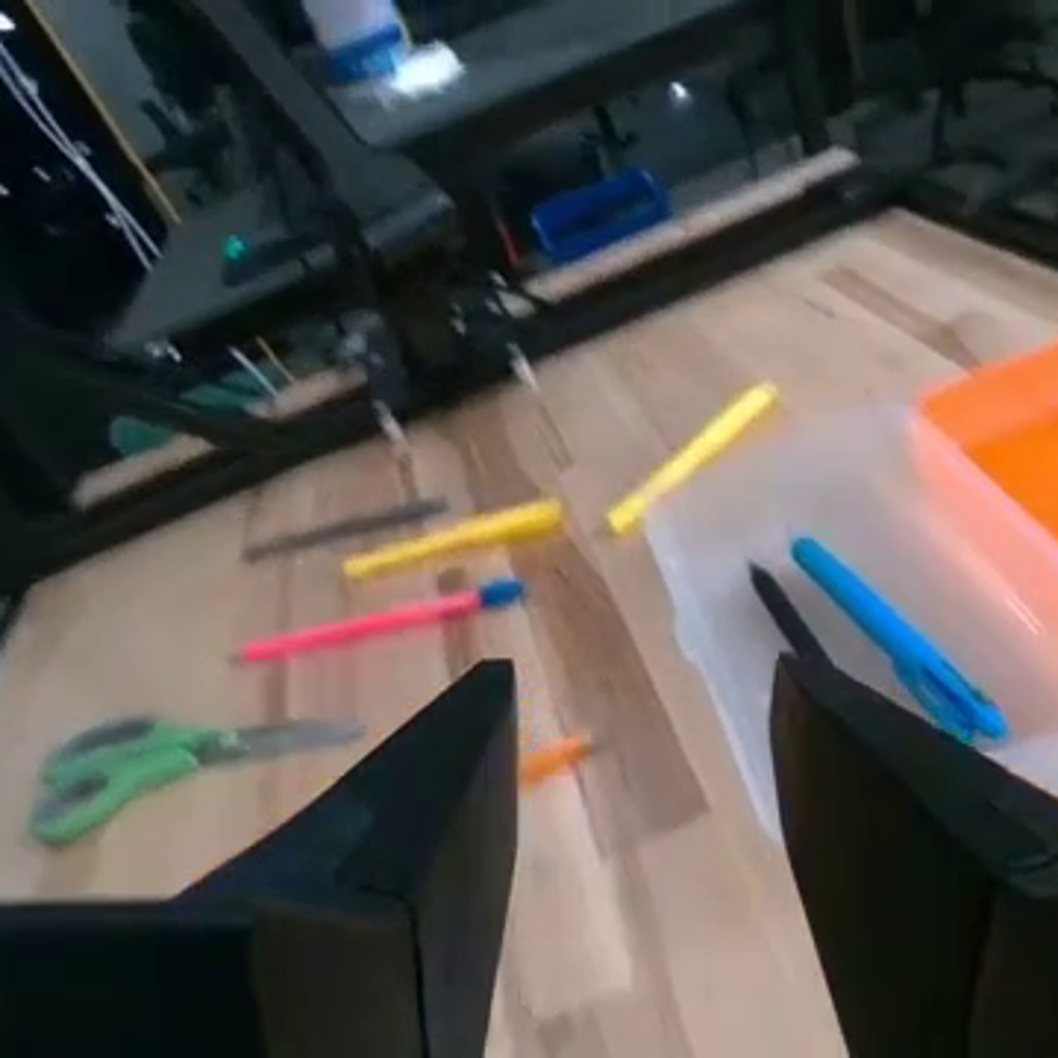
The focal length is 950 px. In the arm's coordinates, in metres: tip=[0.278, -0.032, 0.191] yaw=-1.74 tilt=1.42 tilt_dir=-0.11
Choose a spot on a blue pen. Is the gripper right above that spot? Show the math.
Blue pen: at (947, 692)
Spot straight below the gripper: below the picture
Gap right in the picture ≈ 0.066 m
Gap up in the picture ≈ 0.167 m
Picture right, in the arm's axes = (cos(yaw), sin(yaw)) = (cos(-1.74), sin(-1.74)) = (-0.168, -0.986)
Picture up, in the arm's axes = (-sin(yaw), cos(yaw)) = (0.986, -0.168)
Move = gap right × picture right + gap up × picture up = 0.066 × (-0.168, -0.986) + 0.167 × (0.986, -0.168) = (0.154, -0.093) m
New position = tip + move = (0.278, -0.032) + (0.154, -0.093) = (0.432, -0.125) m
Distance to move = √(0.154² + (-0.093)²) = 0.180 m
Lined up (within 0.02 m)? 0.180 ≥ 0.02, so no
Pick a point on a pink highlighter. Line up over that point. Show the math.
Pink highlighter: at (495, 592)
Spot straight below the gripper: below the picture
Gap right in the picture ≈ -0.109 m
Gap up in the picture ≈ 0.320 m
Picture right, in the arm's axes = (cos(yaw), sin(yaw)) = (cos(-1.74), sin(-1.74)) = (-0.168, -0.986)
Picture up, in the arm's axes = (-sin(yaw), cos(yaw)) = (0.986, -0.168)
Move = gap right × picture right + gap up × picture up = -0.109 × (-0.168, -0.986) + 0.320 × (0.986, -0.168) = (0.334, 0.054) m
New position = tip + move = (0.278, -0.032) + (0.334, 0.054) = (0.612, 0.022) m
Distance to move = √(0.334² + 0.054²) = 0.338 m
Lined up already (within 0.02 m)? 0.338 ≥ 0.02, so no
